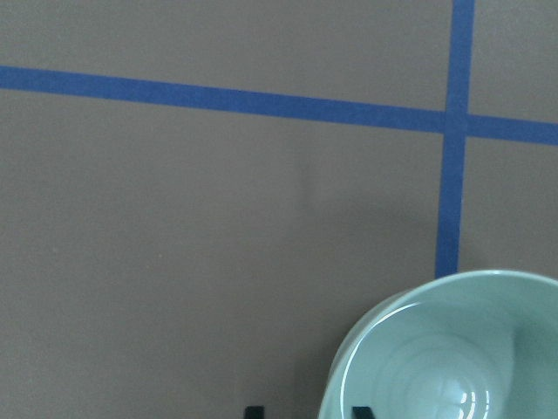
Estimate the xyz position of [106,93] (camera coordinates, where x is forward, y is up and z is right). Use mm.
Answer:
(177, 51, -75)

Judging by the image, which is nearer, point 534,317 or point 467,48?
point 534,317

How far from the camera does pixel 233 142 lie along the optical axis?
0.583 feet

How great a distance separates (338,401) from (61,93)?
0.583ft

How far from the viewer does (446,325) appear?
0.562 feet

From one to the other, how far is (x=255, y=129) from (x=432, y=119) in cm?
7.9

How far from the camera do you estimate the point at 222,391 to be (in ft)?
0.56

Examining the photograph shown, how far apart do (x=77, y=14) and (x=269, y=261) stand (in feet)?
0.45

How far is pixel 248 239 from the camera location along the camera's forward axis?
0.576 ft

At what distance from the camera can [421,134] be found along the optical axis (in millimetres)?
180

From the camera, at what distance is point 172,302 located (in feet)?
0.57

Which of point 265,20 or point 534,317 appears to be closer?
point 534,317

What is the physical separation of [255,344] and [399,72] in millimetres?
135

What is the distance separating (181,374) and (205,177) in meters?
0.08

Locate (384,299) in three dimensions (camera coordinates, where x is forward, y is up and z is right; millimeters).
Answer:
(176, -38, 45)

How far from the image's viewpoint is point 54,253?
172 mm

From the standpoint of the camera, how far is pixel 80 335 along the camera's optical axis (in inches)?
6.73

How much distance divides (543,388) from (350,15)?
179 millimetres

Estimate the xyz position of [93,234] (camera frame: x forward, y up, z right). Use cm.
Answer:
(17.3, -1.0, -7.9)

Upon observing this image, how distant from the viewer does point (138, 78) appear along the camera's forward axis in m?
0.18
